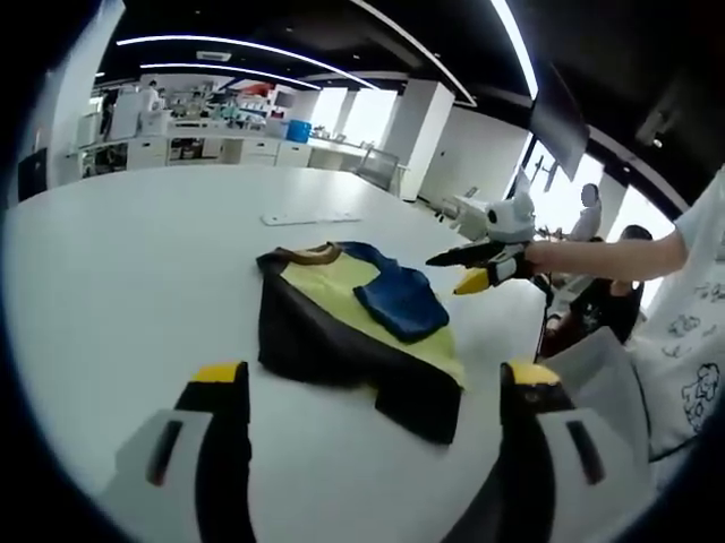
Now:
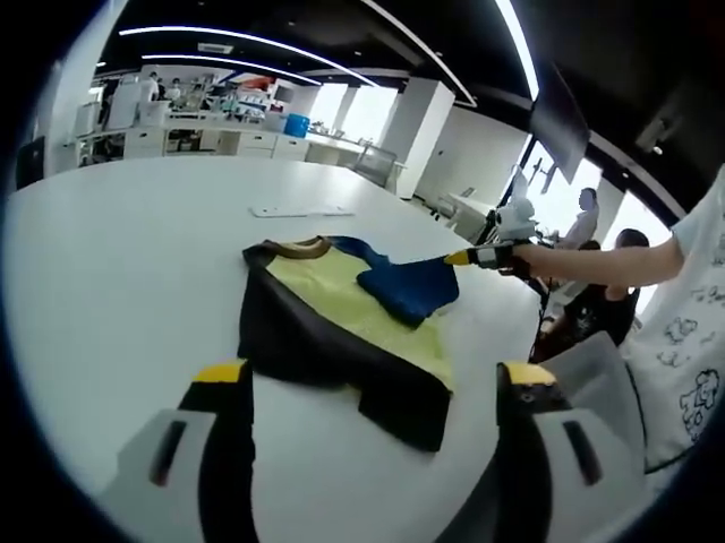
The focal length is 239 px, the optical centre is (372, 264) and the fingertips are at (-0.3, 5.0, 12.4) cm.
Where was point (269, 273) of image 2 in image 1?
[283, 279]
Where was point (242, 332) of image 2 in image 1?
[262, 337]
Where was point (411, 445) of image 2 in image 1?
[426, 439]
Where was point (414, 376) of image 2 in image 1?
[427, 374]
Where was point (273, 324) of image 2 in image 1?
[291, 328]
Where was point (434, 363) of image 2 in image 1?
[446, 361]
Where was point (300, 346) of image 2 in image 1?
[318, 349]
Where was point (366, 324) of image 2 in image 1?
[380, 325]
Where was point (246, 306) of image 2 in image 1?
[263, 312]
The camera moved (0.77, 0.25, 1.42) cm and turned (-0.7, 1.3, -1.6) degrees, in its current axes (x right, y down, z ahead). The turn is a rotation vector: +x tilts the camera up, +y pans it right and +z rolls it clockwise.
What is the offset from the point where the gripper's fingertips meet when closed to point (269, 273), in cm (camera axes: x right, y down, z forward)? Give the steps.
Match in image 1: (283, 279)
Lens distortion: small
Without the rotation = (283, 279) rotated by (0.7, -1.3, 1.6) degrees = (276, 274)
Parallax in x = 276 - 269 = 7 px, too small to triangulate
Depth ≈ 30.6 cm
Right of the camera ≈ -14.2 cm
Down from the camera ≈ 1.2 cm
From the fingertips = (right, down, depth) - fingertips = (-14.2, 1.2, 30.6) - (-0.3, 5.0, 12.4) = (-13.9, -3.8, 18.2) cm
Between the fingers? no
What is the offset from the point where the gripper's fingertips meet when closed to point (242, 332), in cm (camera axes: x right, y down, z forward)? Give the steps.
Match in image 1: (262, 337)
Lens distortion: too large to triangulate
Depth ≈ 22.2 cm
Right of the camera ≈ -14.0 cm
Down from the camera ≈ 7.3 cm
From the fingertips = (right, down, depth) - fingertips = (-14.0, 7.3, 22.2) - (-0.3, 5.0, 12.4) = (-13.7, 2.3, 9.8) cm
Between the fingers? no
